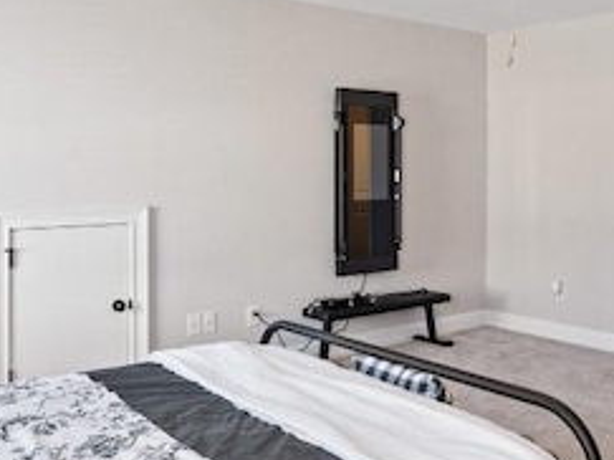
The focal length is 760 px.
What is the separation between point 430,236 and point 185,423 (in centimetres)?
383

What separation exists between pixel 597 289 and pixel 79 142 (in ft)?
11.7

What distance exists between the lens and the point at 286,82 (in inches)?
197

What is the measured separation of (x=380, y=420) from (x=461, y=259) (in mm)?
4066

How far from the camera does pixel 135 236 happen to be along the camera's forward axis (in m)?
4.52

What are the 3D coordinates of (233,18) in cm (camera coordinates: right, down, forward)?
(-42, -132, 477)

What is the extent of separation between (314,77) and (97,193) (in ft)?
5.27

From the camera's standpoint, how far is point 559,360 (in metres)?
4.99

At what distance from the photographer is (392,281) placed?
18.4 feet

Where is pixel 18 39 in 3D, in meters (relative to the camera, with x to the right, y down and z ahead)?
(-1.44, -1.00, 4.15)

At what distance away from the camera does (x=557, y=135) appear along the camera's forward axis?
5.52 metres

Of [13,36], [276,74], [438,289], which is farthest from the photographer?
[438,289]

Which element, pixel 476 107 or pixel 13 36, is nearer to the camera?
pixel 13 36

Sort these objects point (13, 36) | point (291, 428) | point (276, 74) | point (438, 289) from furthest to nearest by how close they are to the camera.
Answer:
point (438, 289) > point (276, 74) > point (13, 36) > point (291, 428)

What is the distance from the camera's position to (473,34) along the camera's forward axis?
592 cm

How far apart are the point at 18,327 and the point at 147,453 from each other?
2.49 meters

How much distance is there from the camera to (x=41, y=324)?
430 cm

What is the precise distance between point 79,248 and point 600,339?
3.52 m

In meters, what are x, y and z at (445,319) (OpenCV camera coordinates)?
(1.12, 0.70, 5.94)

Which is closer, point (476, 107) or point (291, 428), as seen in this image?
point (291, 428)

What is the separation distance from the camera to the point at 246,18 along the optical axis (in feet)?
15.8

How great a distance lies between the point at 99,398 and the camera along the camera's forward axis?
2481mm
